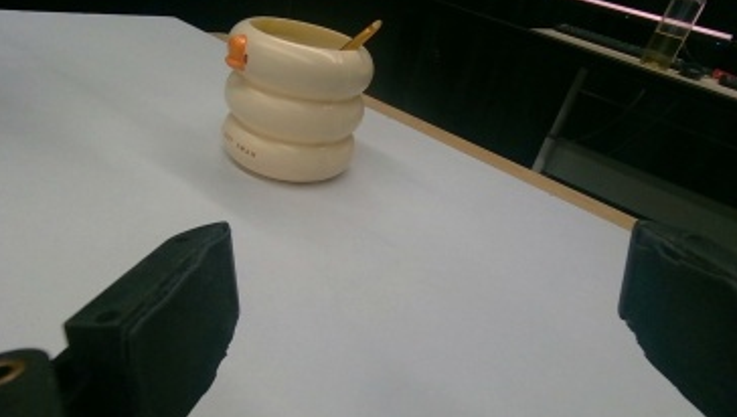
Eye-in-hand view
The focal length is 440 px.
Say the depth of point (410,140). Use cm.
Somewhere near 46.6 centimeters.

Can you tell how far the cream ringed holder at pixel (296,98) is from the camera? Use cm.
Estimated at 29.4 centimeters.

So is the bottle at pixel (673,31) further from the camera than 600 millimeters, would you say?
yep

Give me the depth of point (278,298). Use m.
The camera is 0.229 meters from point (278,298).

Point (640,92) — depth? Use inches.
Its depth is about 56.8 inches.

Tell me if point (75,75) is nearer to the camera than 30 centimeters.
nope

